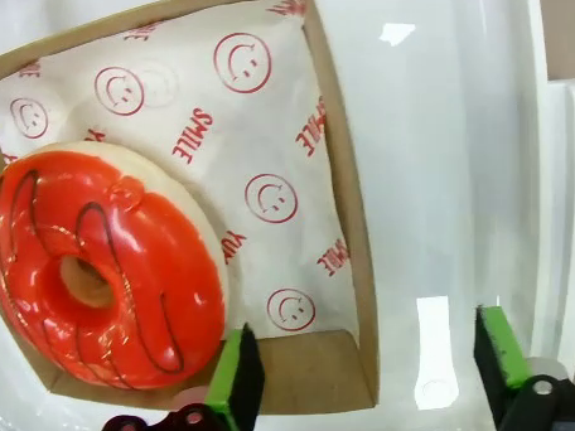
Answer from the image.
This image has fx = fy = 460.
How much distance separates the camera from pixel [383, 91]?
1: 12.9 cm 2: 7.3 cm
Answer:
1
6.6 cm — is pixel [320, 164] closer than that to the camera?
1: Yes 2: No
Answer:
2
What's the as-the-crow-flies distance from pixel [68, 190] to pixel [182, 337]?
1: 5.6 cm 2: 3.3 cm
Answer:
1
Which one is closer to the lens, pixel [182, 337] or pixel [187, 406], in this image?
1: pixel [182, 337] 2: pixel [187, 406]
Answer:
2
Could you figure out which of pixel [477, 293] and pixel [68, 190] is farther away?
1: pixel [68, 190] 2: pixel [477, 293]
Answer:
2
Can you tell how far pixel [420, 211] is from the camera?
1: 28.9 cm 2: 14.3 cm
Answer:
2
